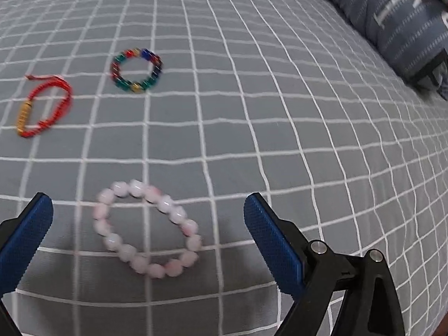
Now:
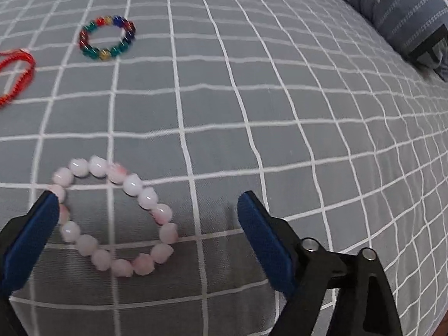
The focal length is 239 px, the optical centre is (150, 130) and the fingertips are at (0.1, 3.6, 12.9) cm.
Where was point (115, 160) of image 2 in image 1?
[150, 183]
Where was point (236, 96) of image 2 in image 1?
[250, 129]
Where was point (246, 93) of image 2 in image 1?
[258, 126]
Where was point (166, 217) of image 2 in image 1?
[192, 230]
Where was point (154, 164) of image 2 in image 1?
[182, 186]
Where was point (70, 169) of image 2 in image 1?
[112, 190]
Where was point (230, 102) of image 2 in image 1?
[244, 134]
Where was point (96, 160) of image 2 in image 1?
[135, 183]
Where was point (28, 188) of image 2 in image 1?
[74, 205]
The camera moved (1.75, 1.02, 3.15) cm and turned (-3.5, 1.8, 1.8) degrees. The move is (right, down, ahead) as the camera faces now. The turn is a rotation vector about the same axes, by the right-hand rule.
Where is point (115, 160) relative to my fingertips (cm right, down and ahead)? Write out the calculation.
Match in image 1: (150, 183)
Lens distortion: small
With the camera's turn undone = (150, 183) rotated by (3.5, -1.8, -1.8) degrees = (144, 168)
Parallax in x = 144 − 115 = 29 px
Pixels from centre = 144 − 150 = -6 px
Depth = (focal length × move right − pixels from centre × move ahead) ÷ parallax = (239 × 1.75 − (-6) × 3.15) ÷ 29 = (418.25 − (-18.9)) ÷ 29 = 437.15 ÷ 29 = 15.1 cm
Right of the camera = (x − centre x) × depth ÷ focal length = (115 − 150) × 15.1 ÷ 239 = -2.2 cm
Down from the camera = (y − centre y) × depth ÷ focal length = (160 − 130) × 15.1 ÷ 239 = 1.9 cm
Offset = (right, down, depth) − fingertips = (-2.2, 1.9, 15.1) − (0.1, 3.6, 12.9) = (-2.3, -1.7, 2.2) cm
Between the fingers? no
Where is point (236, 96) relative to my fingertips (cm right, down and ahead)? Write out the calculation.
Match in image 1: (250, 129)
Lens distortion: too large to triangulate
Estimated depth ≈ 18.2 cm
Right of the camera ≈ 6.9 cm
Down from the camera ≈ -2.7 cm
Offset = (right, down, depth) − fingertips = (6.9, -2.7, 18.2) − (0.1, 3.6, 12.9) = (6.8, -6.3, 5.3) cm
Between the fingers? no
